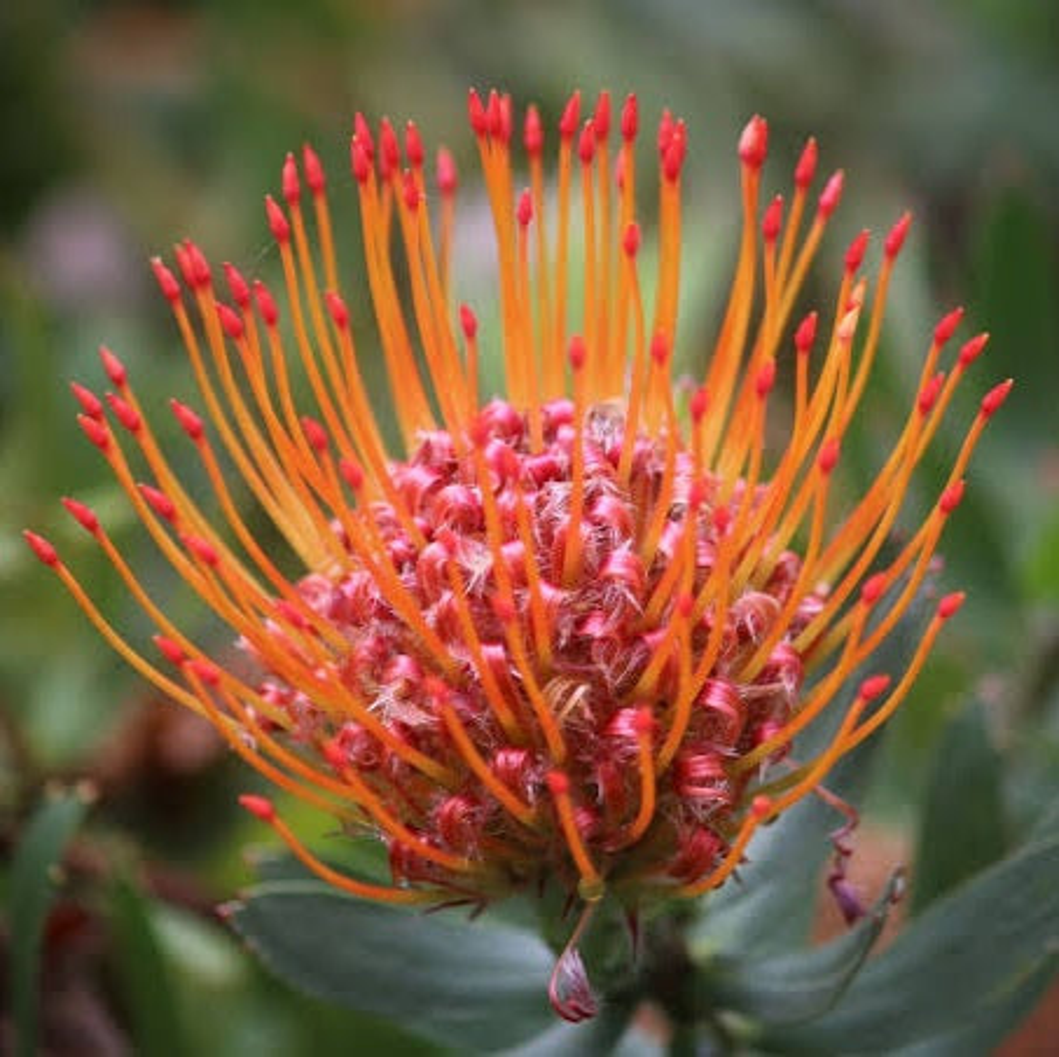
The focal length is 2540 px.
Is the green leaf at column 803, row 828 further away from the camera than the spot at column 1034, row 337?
no
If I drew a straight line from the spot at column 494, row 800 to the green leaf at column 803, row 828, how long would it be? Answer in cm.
Somewhere around 4.0 cm.
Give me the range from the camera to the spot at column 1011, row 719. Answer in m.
Approximately 0.342 m.
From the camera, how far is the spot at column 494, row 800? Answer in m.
The camera is 0.243 m from the spot at column 494, row 800.
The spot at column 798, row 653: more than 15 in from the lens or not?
no
